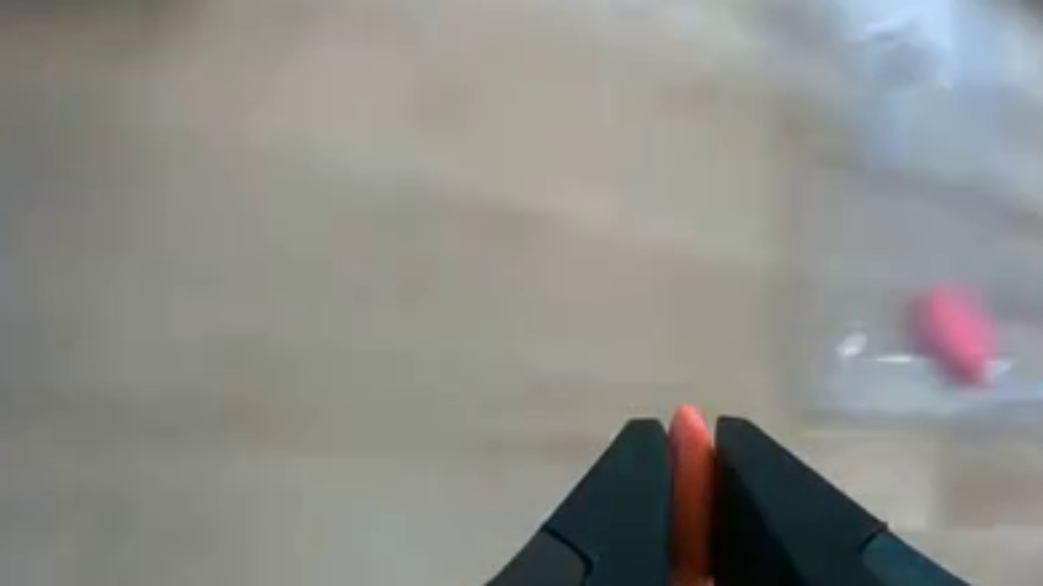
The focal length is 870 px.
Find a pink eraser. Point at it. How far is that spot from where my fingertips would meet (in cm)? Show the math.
Where the fingertips would meet: pixel (696, 467), depth ≈ 11.0 cm
Pink eraser: pixel (950, 322), depth ≈ 35.8 cm
Forward = object depth − fingertip depth = 35.8 − 11.0 = 24.8 cm
Right of the fingertips ≈ 12.8 cm
Down from the fingertips ≈ -1.6 cm
Straight-line distance = √(forward² + right² + down²) = √(24.8² + 12.8² + (-1.6)²) = 28.0 cm
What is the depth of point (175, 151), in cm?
19.4
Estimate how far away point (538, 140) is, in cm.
25.3
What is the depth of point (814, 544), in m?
0.072
